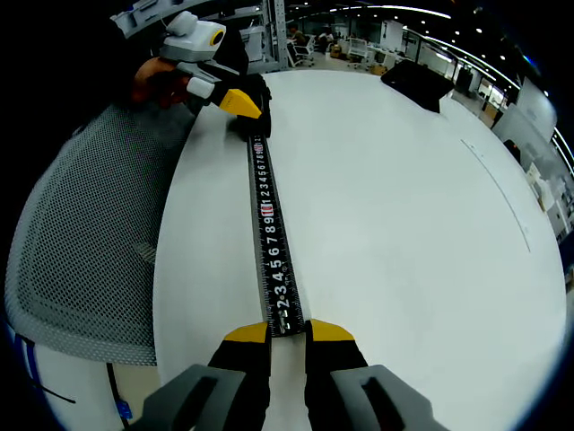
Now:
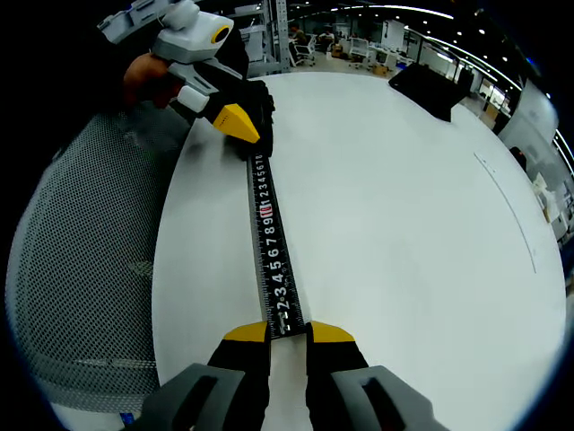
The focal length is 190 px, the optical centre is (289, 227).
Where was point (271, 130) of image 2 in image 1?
[270, 117]
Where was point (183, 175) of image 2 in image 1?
[192, 157]
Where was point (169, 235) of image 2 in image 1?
[178, 204]
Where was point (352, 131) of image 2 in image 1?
[343, 119]
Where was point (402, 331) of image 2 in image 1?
[392, 283]
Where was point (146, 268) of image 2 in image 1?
[155, 235]
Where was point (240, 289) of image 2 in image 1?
[241, 242]
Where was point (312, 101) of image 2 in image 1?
[308, 95]
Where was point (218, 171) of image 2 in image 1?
[223, 152]
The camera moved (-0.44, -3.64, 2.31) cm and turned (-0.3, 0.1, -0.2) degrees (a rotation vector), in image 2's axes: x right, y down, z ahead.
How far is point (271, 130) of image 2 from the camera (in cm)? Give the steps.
In image 1: (270, 117)
Lens distortion: too large to triangulate
Depth by eye ≈ 19.5 cm
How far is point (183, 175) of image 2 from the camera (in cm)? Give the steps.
In image 1: (192, 157)
Lens distortion: too large to triangulate
Depth by eye ≈ 20.9 cm
